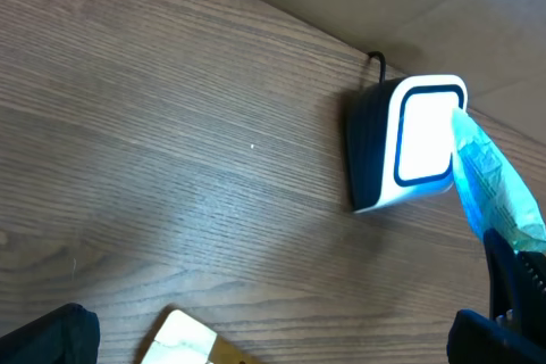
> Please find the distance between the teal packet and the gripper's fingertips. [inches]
9.1 in.
